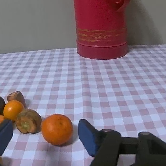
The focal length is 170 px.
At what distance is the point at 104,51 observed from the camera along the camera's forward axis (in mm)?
455

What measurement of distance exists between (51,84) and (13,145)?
0.170 meters

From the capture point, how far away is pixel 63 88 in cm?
33.6

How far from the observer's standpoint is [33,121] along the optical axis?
22.0 cm

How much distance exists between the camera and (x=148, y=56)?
475mm

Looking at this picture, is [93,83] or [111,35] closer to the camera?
[93,83]

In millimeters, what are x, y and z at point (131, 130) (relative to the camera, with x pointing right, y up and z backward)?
(68, -64, -229)

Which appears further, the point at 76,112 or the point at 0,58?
the point at 0,58

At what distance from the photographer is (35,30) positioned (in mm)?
566

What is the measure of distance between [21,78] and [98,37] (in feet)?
0.716

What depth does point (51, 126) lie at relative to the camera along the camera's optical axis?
0.652 ft

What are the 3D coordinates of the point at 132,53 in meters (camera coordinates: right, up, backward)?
(0.147, 0.085, -0.500)

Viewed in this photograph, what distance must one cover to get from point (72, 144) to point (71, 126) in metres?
0.024

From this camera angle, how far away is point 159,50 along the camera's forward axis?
1.701 feet

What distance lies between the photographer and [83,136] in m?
0.125

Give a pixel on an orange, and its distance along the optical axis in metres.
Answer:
(56, 129), 0.198 metres

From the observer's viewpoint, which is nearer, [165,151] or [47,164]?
[165,151]

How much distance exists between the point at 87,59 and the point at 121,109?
0.227 meters
